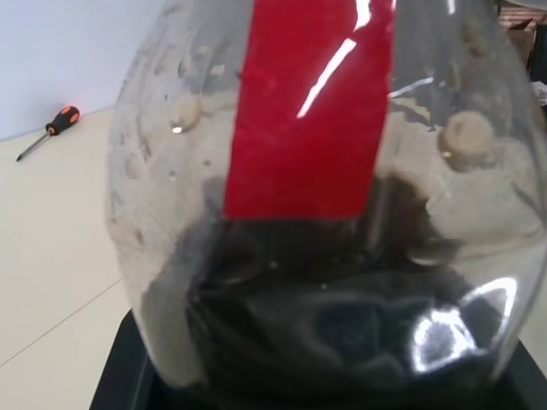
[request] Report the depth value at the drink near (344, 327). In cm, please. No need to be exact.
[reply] 7 cm.
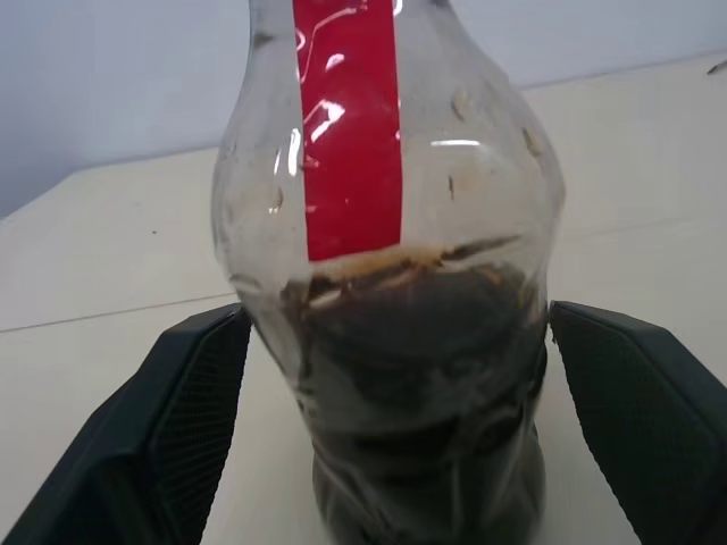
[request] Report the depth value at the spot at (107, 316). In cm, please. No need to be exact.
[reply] 26 cm.
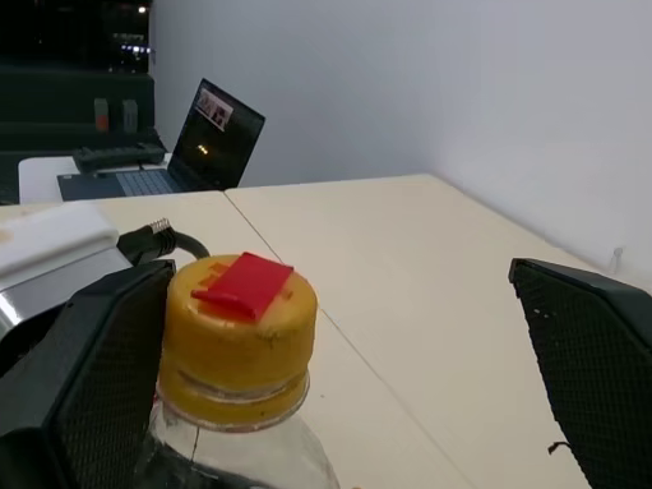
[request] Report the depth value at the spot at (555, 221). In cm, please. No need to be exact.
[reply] 72 cm.
